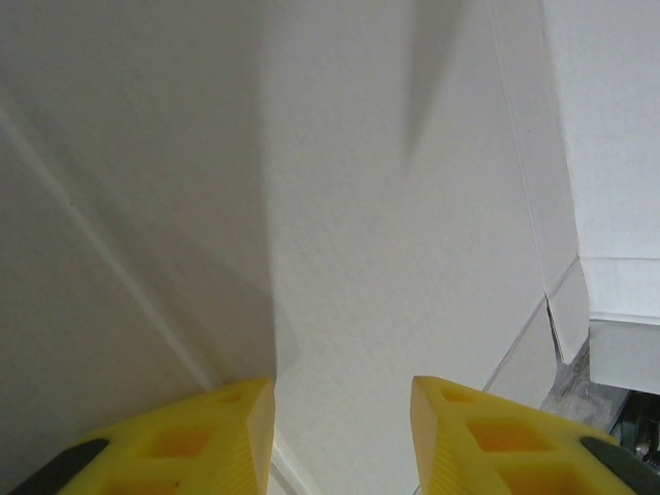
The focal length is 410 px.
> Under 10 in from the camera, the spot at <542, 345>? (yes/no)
Yes.
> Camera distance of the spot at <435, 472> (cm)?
Roughly 7.2 cm from the viewpoint.
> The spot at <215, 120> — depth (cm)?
8.3 cm from the camera.
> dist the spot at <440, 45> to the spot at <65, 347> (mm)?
roughly 128 mm
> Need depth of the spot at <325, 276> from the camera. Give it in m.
That's 0.105 m.
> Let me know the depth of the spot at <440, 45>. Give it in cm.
Somewhere near 12.7 cm.
